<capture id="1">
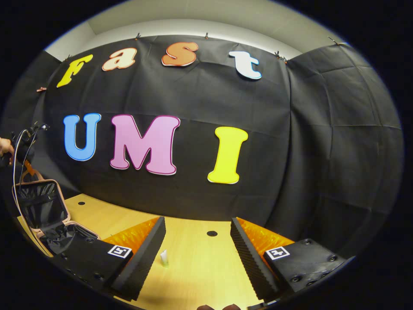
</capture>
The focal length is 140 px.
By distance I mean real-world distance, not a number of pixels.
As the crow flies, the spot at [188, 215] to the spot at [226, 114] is 642 millimeters.
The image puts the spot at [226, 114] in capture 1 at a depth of 644 millimeters.
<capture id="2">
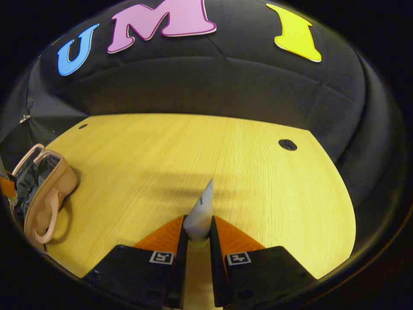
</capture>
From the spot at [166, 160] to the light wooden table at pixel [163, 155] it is 21 millimeters.
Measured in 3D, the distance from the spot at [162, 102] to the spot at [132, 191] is 363 millimeters.
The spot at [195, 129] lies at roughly 377 millimeters from the camera.
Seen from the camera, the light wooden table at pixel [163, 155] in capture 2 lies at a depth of 289 millimeters.
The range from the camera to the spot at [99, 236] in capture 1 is 374 millimeters.
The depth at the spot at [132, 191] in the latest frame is 208 millimeters.
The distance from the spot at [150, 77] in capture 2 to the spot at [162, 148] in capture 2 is 277 millimeters.
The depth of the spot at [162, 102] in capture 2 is 432 millimeters.
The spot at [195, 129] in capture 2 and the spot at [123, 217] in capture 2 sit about 300 millimeters from each other.
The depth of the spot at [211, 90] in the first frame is 631 millimeters.
